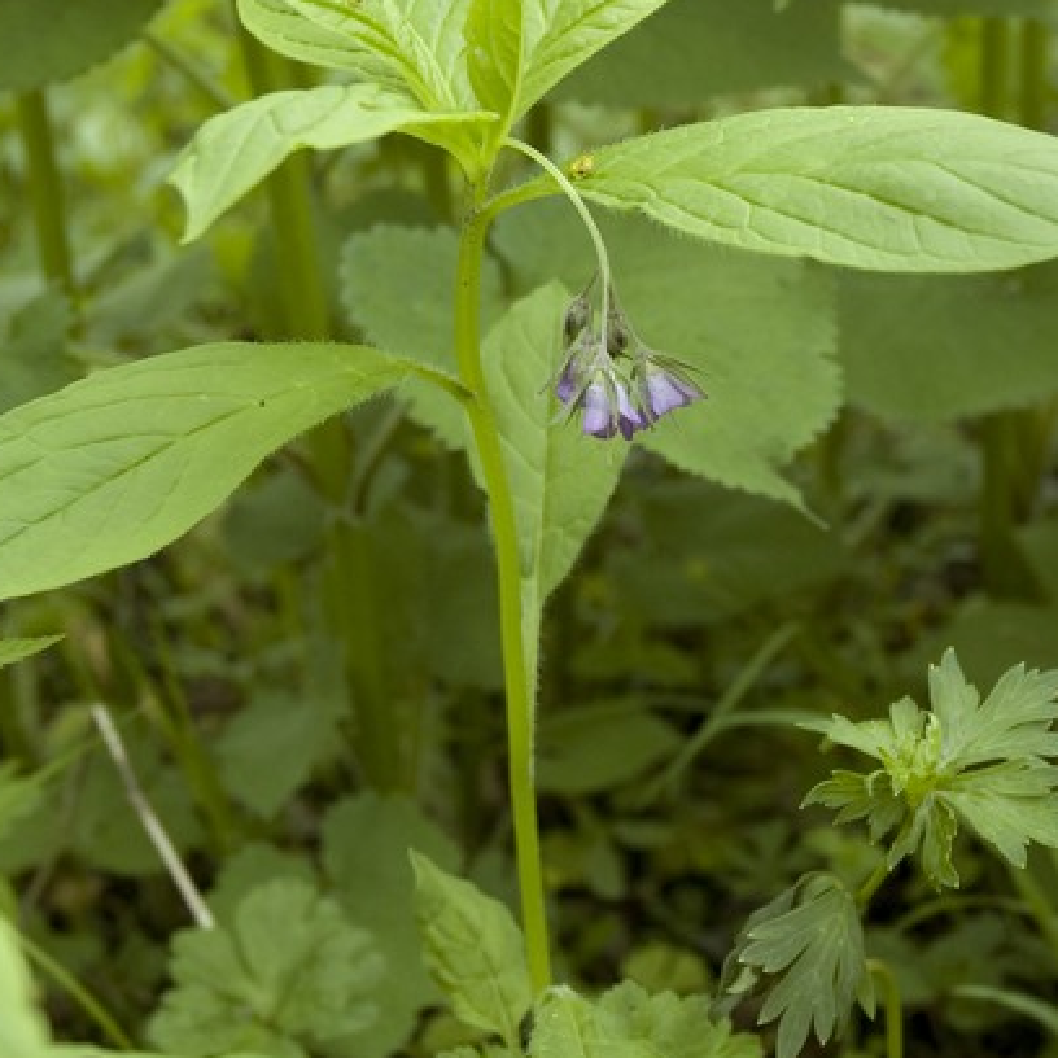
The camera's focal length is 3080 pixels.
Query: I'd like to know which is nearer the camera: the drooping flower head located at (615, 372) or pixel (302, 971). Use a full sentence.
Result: Checking the drooping flower head located at (615, 372) against pixel (302, 971), the one with less depth is the drooping flower head located at (615, 372).
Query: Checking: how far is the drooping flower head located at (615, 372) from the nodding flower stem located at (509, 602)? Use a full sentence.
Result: A straight line from the drooping flower head located at (615, 372) to the nodding flower stem located at (509, 602) would be 5.6 centimetres long.
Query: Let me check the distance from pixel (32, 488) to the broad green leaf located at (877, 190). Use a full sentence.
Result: The real-world distance between pixel (32, 488) and the broad green leaf located at (877, 190) is approximately 16.3 centimetres.
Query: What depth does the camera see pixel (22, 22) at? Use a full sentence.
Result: The depth of pixel (22, 22) is 83.3 centimetres.
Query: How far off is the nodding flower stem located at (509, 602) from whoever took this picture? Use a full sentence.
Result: The nodding flower stem located at (509, 602) has a depth from the camera of 60.0 centimetres.
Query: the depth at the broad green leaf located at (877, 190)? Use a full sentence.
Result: The estimated depth of the broad green leaf located at (877, 190) from the camera is 54.3 centimetres.
